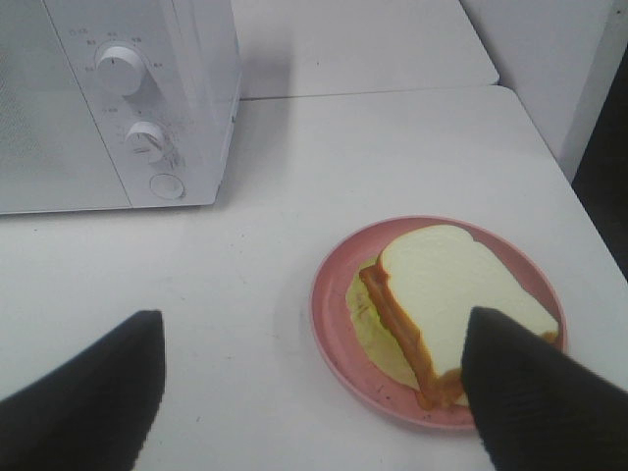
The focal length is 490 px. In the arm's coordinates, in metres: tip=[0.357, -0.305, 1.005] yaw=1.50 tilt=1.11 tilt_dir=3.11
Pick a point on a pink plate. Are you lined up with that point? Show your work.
Pink plate: pixel (329, 314)
Spot straight below the gripper: below the image
Error right in the image ≈ 0.003 m
Error up in the image ≈ 0.172 m
Image right, in the arm's axes = (cos(yaw), sin(yaw)) = (cos(1.50), sin(1.50)) = (0.071, 0.997)
Image up, in the arm's axes = (-sin(yaw), cos(yaw)) = (-0.997, 0.071)
Move = error right × image right + error up × image up = 0.003 × (0.071, 0.997) + 0.172 × (-0.997, 0.071) = (-0.171, 0.015) m
New position = tip + move = (0.357, -0.305) + (-0.171, 0.015) = (0.186, -0.290) m
Length of the move = √((-0.171)² + 0.015²) = 0.172 m
Lined up (within 0.02 m)? 0.172 ≥ 0.02, so no
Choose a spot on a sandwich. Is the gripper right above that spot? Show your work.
Sandwich: pixel (455, 298)
Spot straight below the gripper: below the image
Error right in the image ≈ 0.103 m
Error up in the image ≈ 0.156 m
Image right, in the arm's axes = (cos(yaw), sin(yaw)) = (cos(1.50), sin(1.50)) = (0.071, 0.997)
Image up, in the arm's axes = (-sin(yaw), cos(yaw)) = (-0.997, 0.071)
Move = error right × image right + error up × image up = 0.103 × (0.071, 0.997) + 0.156 × (-0.997, 0.071) = (-0.148, 0.114) m
New position = tip + move = (0.357, -0.305) + (-0.148, 0.114) = (0.209, -0.191) m
Length of the move = √((-0.148)² + 0.114²) = 0.187 m
Lined up (within 0.02 m)? 0.187 ≥ 0.02, so no
